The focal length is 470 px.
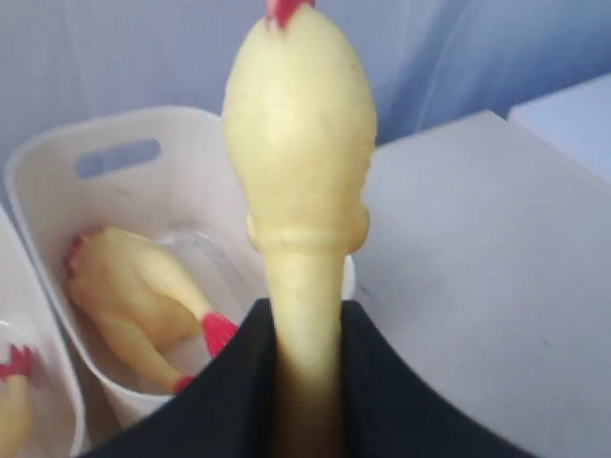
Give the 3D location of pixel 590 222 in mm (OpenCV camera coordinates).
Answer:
(367, 20, 608)

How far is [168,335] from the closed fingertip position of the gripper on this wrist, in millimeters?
302

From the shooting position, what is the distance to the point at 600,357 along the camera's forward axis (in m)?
0.461

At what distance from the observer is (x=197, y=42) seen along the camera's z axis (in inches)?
20.77

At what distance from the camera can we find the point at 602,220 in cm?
61.5

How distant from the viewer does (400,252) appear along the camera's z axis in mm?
528

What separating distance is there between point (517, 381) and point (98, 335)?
0.363m

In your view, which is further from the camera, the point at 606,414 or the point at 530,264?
the point at 530,264

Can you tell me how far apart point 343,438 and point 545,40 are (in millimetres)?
1007

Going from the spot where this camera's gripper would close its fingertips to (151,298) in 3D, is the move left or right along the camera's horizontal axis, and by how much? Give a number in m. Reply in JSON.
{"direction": "left", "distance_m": 0.118}

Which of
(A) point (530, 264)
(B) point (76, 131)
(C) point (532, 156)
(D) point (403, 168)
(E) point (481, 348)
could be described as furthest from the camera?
(C) point (532, 156)

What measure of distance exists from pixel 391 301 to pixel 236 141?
407mm

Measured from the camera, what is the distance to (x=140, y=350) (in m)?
0.359

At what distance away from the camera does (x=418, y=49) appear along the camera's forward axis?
2.433 ft

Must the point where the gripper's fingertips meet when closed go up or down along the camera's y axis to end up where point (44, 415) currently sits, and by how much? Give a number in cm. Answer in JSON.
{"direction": "down", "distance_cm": 12.2}

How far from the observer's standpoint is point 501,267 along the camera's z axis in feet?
1.743

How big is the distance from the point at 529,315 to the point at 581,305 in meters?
0.066

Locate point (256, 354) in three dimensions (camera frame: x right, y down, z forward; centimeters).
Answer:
(-0.9, 2.7, 8.8)

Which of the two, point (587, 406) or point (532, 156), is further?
point (532, 156)

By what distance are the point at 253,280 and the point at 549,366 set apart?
291mm

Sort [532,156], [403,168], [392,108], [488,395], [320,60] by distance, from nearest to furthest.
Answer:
[320,60] → [488,395] → [403,168] → [532,156] → [392,108]

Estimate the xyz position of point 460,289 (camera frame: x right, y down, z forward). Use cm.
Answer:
(16.6, 8.7, 50.1)

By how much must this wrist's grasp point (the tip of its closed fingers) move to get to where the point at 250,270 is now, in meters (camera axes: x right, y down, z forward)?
(-0.054, 0.030, 0.341)

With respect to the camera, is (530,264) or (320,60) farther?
(530,264)

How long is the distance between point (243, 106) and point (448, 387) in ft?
1.292

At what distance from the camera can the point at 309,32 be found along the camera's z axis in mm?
95

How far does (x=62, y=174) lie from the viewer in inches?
15.06
